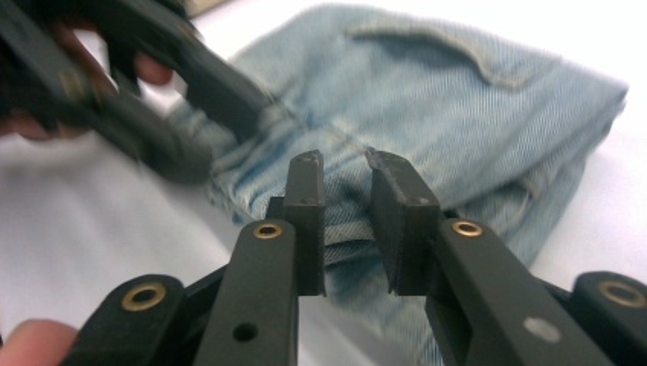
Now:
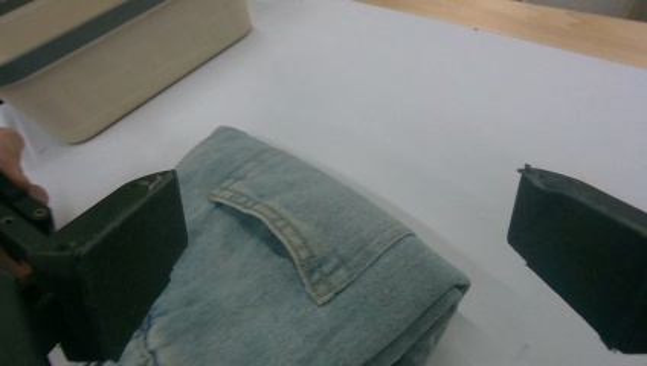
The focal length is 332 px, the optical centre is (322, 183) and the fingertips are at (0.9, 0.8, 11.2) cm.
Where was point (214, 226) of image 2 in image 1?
[355, 57]
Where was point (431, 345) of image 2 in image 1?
[585, 162]
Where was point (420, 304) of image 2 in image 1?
[604, 95]
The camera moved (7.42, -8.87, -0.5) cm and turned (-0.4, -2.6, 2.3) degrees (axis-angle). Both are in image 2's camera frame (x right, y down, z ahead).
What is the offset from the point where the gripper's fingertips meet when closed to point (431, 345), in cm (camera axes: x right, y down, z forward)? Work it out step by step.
Same point in image 1: (585, 162)
Lens distortion: small
With the camera's turn undone = (585, 162) rotated by (0.4, 2.6, -2.3) degrees = (609, 148)
Shift in y = 148 − 345 = -197 px
Pixels from centre = 148 − 183 = -35 px
Depth = (focal length × move down − pixels from centre × move ahead) ÷ shift = (332 × (-8.87) − (-35) × (-0.5)) ÷ (-197) = (-2944.84 − 17.5) ÷ (-197) = -2962.34 ÷ (-197) = 15.0 cm
Right of the camera = (x − centre x) × depth ÷ focal length = (431 − 322) × 15.0 ÷ 332 = 4.9 cm
Down from the camera = (y − centre y) × depth ÷ focal length = (345 − 183) × 15.0 ÷ 332 = 7.3 cm
From the fingertips = (right, down, depth) − fingertips = (4.9, 7.3, 15.0) − (0.9, 0.8, 11.2) = (4.0, 6.5, 3.8) cm
Between the fingers? no
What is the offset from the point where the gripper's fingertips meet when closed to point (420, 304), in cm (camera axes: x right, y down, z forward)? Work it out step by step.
Same point in image 1: (604, 95)
Lens distortion: small
With the camera's turn undone = (604, 95) rotated by (0.4, 2.6, -2.3) degrees = (628, 77)
Shift in y = 77 − 304 = -227 px
Pixels from centre = 77 − 183 = -106 px
Depth = (focal length × move down − pixels from centre × move ahead) ÷ shift = (332 × (-8.87) − (-106) × (-0.5)) ÷ (-227) = (-2944.84 − 53) ÷ (-227) = -2997.84 ÷ (-227) = 13.2 cm
Right of the camera = (x − centre x) × depth ÷ focal length = (420 − 322) × 13.2 ÷ 332 = 3.9 cm
Down from the camera = (y − centre y) × depth ÷ focal length = (304 − 183) × 13.2 ÷ 332 = 4.8 cm
From the fingertips = (right, down, depth) − fingertips = (3.9, 4.8, 13.2) − (0.9, 0.8, 11.2) = (3.0, 4.0, 2.0) cm
Between the fingers? no
